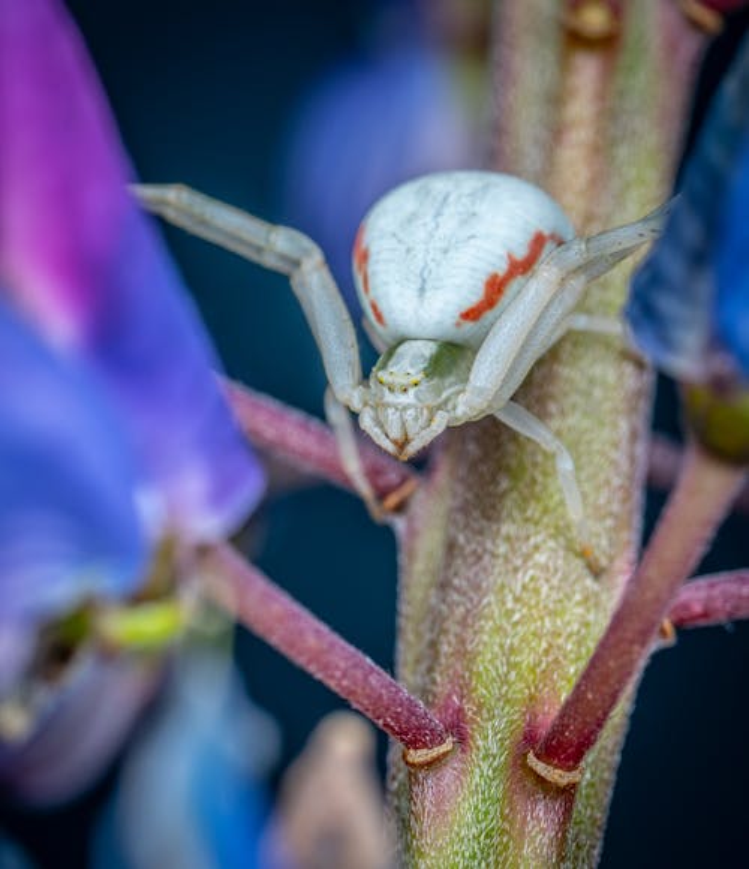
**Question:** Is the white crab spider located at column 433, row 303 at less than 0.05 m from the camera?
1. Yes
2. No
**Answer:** 2

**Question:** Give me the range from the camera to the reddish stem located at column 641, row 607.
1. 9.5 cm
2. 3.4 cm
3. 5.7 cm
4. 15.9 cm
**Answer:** 3

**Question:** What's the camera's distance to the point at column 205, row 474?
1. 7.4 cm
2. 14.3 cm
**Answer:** 1

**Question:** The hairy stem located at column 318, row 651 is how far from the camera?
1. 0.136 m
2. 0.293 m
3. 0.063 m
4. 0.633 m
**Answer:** 3

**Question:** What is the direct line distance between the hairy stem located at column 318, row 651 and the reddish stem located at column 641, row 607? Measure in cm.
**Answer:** 1.1 cm

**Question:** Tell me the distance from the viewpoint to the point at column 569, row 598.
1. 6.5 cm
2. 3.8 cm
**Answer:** 1

